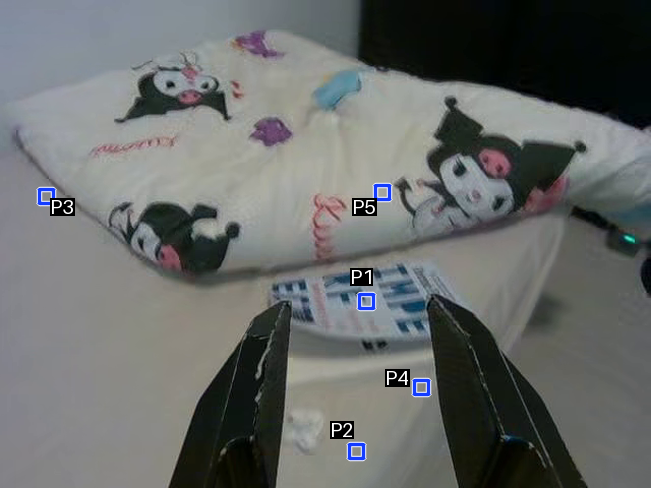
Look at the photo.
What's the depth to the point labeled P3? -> 64.0 cm
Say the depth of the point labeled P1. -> 44.4 cm
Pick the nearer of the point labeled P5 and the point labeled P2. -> The point labeled P2
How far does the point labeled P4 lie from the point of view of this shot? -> 39.4 cm
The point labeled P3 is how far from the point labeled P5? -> 52.1 cm
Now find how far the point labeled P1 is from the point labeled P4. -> 10.2 cm
